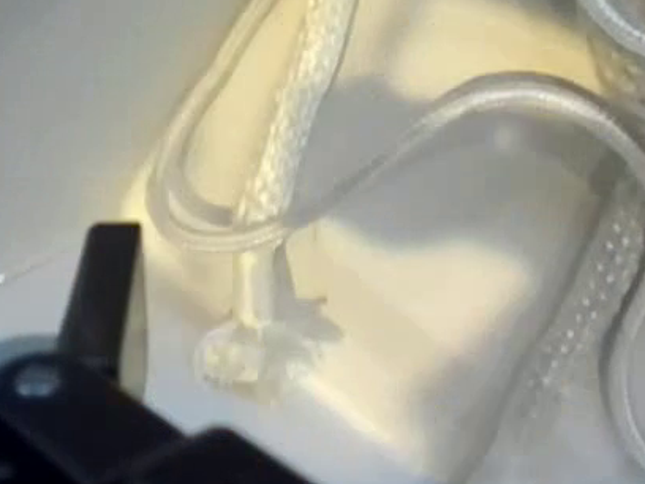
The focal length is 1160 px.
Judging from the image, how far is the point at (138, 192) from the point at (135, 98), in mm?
48mm.
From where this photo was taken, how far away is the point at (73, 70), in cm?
27cm.
